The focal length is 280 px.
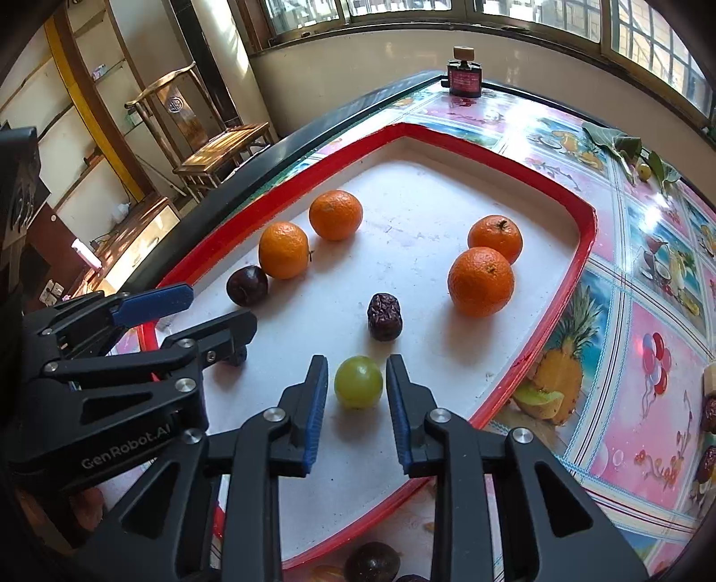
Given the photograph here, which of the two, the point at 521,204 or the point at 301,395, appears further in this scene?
the point at 521,204

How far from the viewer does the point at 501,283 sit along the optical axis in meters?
0.114

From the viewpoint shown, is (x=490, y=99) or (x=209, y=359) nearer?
(x=209, y=359)

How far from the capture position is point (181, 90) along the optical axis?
89.7 cm

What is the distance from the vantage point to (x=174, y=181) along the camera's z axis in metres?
1.420

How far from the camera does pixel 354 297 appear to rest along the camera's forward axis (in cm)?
15.9

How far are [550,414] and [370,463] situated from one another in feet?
0.306

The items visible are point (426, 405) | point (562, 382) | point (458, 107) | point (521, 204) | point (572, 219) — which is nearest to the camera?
point (426, 405)

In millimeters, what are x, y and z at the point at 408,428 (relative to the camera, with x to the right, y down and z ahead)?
(16, 40, 74)

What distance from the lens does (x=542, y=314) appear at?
0.129m

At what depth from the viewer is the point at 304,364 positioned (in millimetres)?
143

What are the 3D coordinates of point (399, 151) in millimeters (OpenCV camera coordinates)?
(42, -136, 233)

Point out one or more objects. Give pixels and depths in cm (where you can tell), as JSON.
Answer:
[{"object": "fruit-print cloth", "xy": [649, 358]}, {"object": "green grape", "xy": [359, 382], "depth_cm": 11.0}]

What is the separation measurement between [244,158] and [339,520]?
1363 millimetres

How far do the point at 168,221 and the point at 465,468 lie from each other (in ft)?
5.292

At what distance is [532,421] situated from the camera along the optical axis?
0.105m

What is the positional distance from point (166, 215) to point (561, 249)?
62.95 inches

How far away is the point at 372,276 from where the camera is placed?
0.540 ft
